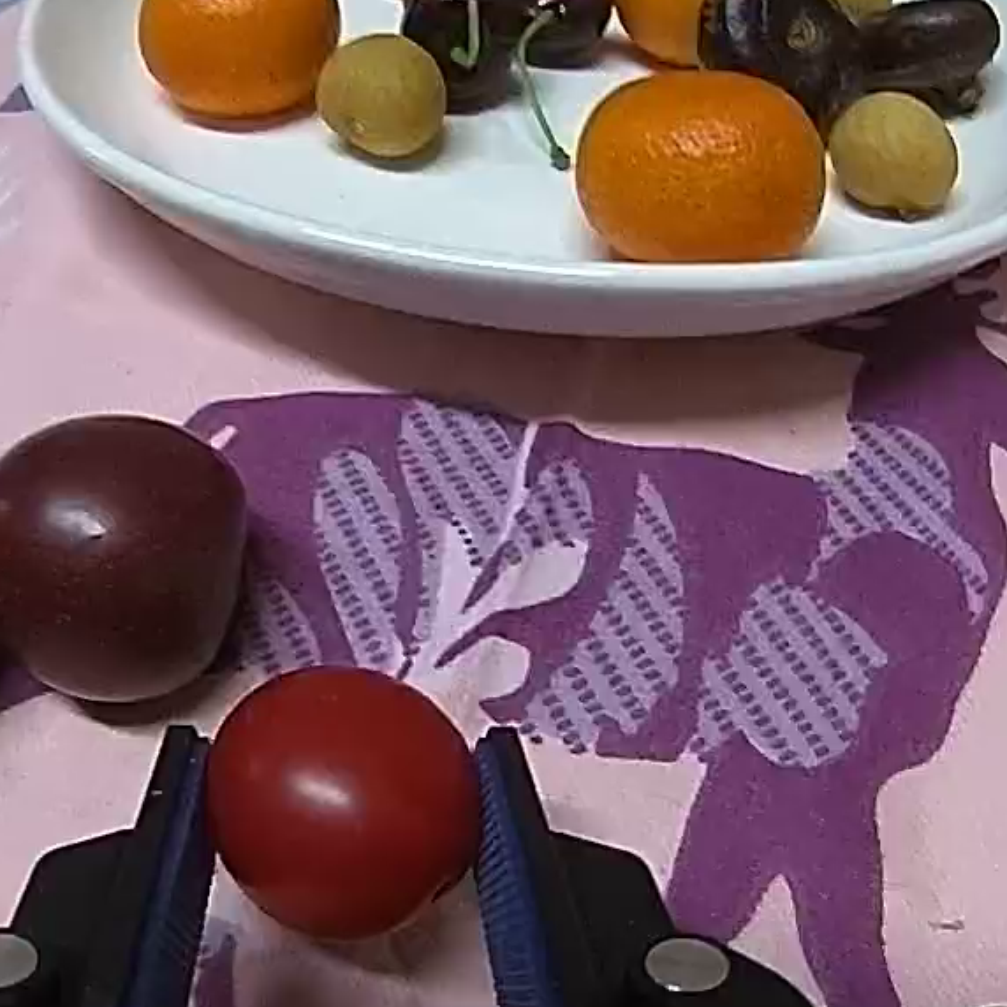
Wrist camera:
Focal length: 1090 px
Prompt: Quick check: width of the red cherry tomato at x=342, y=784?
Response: Approx. 2.8 cm.

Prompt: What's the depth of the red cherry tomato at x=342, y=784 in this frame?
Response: Approx. 10.7 cm.

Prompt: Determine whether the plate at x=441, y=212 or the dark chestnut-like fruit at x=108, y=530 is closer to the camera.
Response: The dark chestnut-like fruit.

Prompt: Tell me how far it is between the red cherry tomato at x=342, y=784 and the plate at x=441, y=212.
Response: Approx. 13.4 cm.

